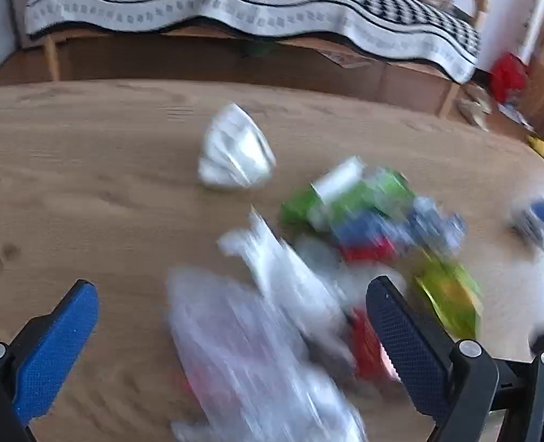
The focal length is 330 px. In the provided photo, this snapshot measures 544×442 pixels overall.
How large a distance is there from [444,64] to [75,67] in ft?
5.07

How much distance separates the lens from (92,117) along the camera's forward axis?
1.079ft

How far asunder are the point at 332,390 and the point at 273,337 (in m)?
0.05

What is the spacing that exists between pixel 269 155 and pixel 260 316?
0.520ft

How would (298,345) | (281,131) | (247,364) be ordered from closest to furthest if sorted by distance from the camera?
(247,364), (298,345), (281,131)

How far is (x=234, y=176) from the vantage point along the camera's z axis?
0.911 feet

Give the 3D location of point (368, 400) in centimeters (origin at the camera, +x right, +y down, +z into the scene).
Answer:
(7.4, 13.1, 20.9)

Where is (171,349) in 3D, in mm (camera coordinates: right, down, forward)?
(-66, 90, 208)

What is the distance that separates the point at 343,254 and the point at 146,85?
1.057ft

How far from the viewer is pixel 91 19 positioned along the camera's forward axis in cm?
77.0

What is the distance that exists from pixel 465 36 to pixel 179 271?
130.7 centimetres

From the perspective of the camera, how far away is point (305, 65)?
4.795 ft

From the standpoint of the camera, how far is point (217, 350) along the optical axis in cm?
16.2

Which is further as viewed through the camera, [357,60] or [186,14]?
[357,60]

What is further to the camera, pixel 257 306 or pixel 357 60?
pixel 357 60

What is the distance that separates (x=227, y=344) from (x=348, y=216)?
0.13 meters

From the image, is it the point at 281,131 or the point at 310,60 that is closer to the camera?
the point at 281,131

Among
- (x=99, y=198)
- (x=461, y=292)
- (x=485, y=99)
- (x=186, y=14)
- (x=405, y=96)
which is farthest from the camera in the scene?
(x=485, y=99)

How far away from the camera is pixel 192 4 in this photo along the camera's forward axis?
799 mm

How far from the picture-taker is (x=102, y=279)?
0.23 metres

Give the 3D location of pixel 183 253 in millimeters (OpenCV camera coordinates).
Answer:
(-69, 26, 254)

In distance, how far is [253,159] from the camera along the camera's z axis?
0.28m

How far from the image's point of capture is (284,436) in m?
0.14
